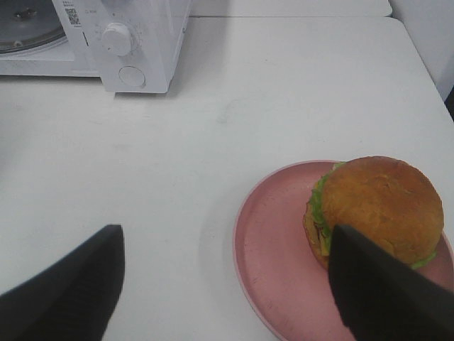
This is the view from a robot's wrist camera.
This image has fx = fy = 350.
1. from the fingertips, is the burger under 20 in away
Yes
